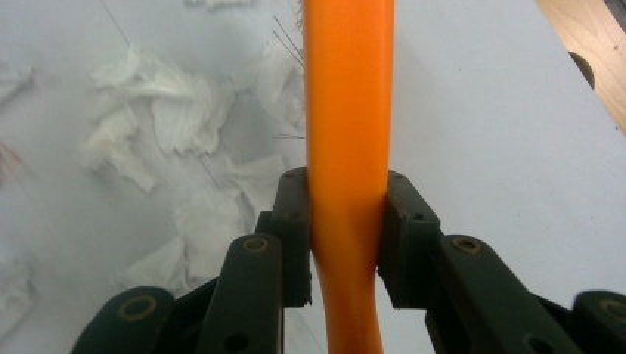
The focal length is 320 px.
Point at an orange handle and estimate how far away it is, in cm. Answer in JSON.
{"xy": [349, 25], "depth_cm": 7.7}
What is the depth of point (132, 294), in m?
0.060
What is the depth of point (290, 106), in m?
0.216
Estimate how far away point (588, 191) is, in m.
0.254
